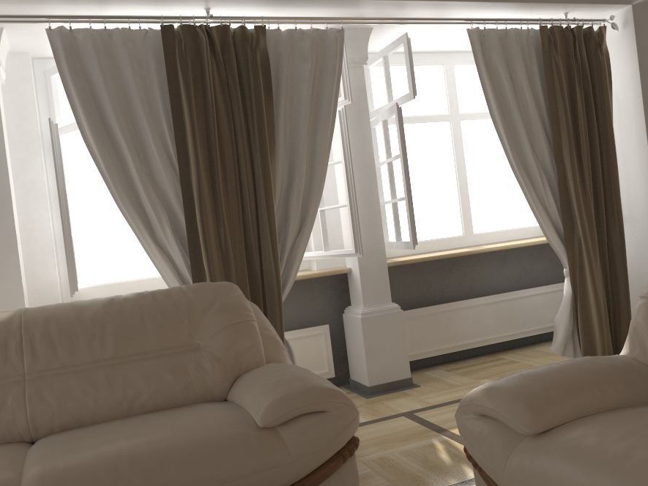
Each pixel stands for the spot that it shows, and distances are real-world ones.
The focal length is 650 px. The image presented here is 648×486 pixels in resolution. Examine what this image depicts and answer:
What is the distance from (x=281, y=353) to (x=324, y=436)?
0.71 metres

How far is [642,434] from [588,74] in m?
3.25

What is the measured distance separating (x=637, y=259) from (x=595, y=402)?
3.02 meters

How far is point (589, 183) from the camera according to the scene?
4263 mm

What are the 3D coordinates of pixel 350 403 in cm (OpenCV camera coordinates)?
(9, 54, 219)

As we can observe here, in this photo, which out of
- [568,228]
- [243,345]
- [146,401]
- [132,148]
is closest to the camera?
[146,401]

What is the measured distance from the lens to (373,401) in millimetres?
3929

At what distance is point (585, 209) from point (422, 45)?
1.63m

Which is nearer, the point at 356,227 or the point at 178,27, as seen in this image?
the point at 178,27

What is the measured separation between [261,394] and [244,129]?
164 cm

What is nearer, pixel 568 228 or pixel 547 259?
pixel 568 228

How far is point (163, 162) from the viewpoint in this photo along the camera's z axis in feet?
10.9

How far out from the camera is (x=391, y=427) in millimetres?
3385

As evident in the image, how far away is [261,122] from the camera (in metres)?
3.43

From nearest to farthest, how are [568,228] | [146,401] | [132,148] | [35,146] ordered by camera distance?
[146,401] < [132,148] < [35,146] < [568,228]

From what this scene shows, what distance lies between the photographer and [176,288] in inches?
111

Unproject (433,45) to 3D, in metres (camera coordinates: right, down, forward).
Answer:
(0.79, -1.43, 4.70)

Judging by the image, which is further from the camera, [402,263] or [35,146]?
[402,263]

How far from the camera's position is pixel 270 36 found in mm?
3561

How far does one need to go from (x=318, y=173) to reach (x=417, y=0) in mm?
1147

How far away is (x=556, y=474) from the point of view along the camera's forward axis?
1597mm

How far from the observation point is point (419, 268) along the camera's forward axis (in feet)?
15.3

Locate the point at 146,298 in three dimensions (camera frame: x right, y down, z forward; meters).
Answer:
(-0.73, 0.23, 2.69)
